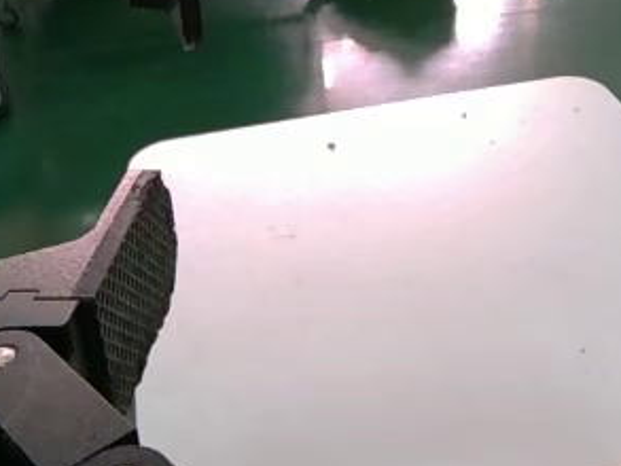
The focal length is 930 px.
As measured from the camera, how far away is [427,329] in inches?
31.34

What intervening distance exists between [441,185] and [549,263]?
160 mm

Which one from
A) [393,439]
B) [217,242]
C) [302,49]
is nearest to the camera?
[393,439]

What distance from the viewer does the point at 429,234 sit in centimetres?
89.6

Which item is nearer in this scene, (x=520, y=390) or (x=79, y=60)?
(x=520, y=390)

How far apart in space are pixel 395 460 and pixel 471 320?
0.517ft

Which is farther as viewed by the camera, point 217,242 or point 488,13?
point 488,13

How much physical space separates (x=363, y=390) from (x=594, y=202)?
0.328 metres

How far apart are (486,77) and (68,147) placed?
114.8cm

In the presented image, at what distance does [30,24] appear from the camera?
3.071 m

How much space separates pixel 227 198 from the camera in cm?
97.4

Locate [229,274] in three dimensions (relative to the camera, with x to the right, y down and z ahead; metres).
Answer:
(-0.072, 0.037, 0.877)

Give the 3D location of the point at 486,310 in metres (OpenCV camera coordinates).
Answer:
(0.154, 0.067, 0.803)

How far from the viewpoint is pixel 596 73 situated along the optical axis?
8.284 feet

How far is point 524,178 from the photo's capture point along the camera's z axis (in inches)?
37.37

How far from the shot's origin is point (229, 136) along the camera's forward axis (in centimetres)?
106.8

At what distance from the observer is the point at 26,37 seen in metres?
2.998

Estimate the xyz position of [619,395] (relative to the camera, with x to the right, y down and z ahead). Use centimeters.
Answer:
(24.2, 12.6, 71.3)

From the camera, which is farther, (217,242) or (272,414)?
(217,242)

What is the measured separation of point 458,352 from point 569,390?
3.74 inches

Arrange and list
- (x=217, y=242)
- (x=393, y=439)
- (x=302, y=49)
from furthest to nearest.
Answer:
(x=302, y=49) → (x=217, y=242) → (x=393, y=439)

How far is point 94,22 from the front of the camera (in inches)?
120.08

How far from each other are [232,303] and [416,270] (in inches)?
6.68
